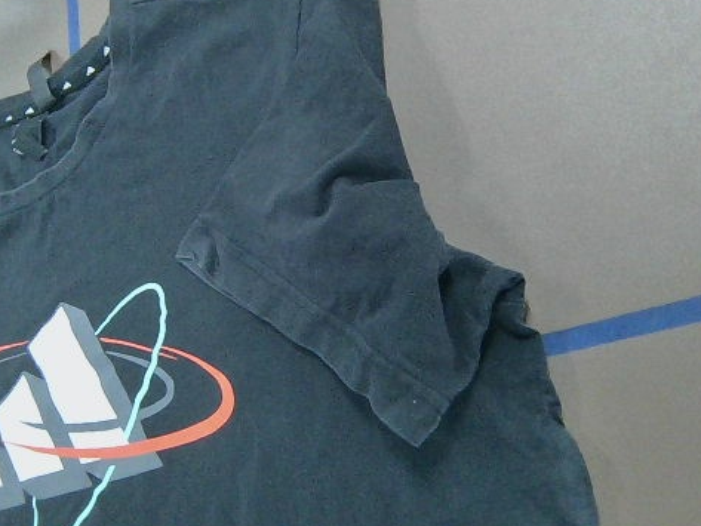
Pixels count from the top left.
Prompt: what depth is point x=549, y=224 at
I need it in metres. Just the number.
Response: 0.310

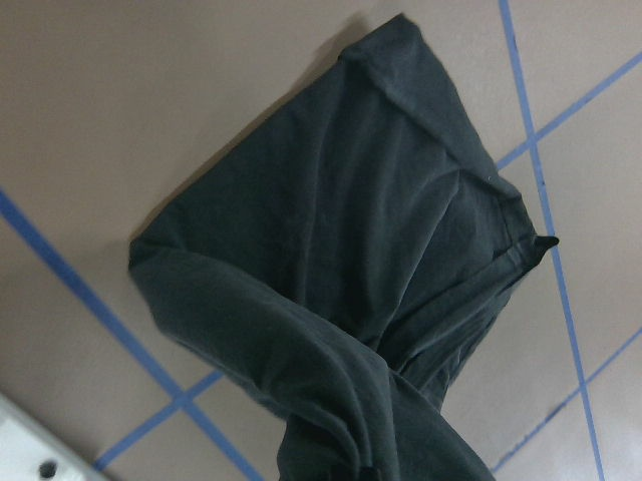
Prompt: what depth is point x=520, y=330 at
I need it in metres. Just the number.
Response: 0.547

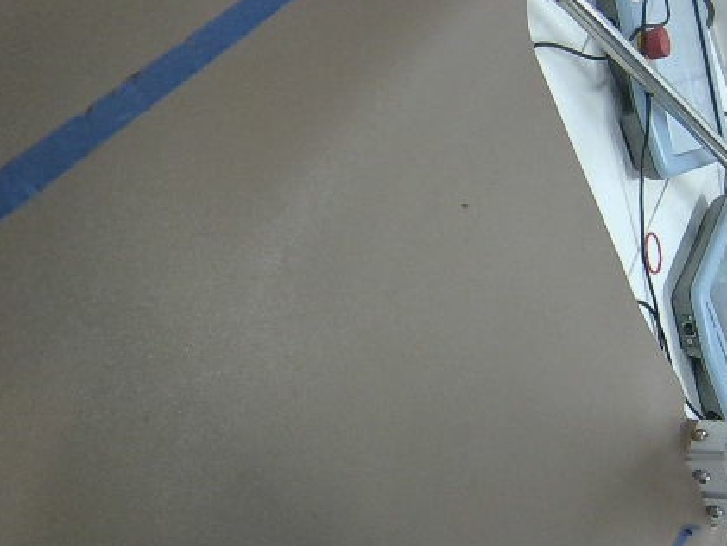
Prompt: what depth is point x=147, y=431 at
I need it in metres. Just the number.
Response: 0.218

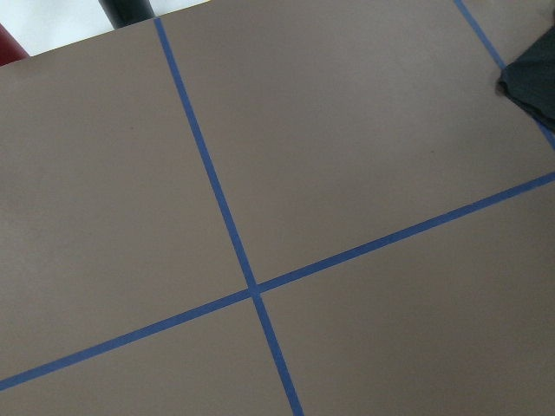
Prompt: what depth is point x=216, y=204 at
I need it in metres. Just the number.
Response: 0.470

